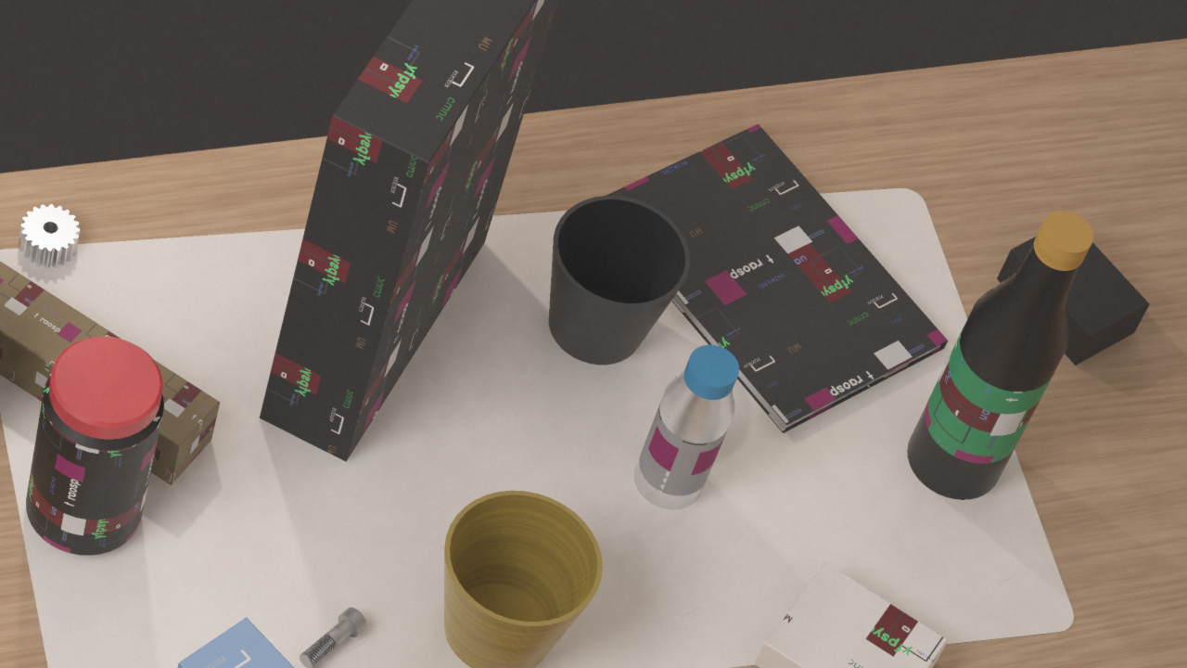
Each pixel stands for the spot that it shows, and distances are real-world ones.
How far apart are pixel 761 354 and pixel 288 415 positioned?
30.6 centimetres

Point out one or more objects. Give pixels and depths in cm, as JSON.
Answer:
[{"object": "bolt", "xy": [335, 636], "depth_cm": 216.1}, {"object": "box", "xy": [848, 630], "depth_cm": 222.2}]

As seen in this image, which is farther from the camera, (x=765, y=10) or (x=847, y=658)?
(x=765, y=10)

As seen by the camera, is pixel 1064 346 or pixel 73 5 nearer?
pixel 1064 346

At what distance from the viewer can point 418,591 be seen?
2206mm

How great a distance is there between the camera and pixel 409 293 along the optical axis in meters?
2.173

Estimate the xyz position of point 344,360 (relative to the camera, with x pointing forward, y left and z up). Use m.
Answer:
(2.179, 0.143, -0.015)

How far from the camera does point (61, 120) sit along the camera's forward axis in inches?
129.80

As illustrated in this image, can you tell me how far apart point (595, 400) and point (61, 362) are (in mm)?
372

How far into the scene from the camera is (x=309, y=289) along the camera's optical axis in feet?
7.041

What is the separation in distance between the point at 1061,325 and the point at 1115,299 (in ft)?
0.668

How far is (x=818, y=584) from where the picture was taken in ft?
7.339

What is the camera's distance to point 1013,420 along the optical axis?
226.3 cm

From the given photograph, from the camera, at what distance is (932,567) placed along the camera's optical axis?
7.522 feet

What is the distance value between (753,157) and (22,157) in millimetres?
1013

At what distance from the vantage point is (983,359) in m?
2.226

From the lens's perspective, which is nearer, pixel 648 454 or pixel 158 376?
pixel 158 376

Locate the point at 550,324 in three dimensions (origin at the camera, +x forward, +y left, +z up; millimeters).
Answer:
(2334, 26, 6)
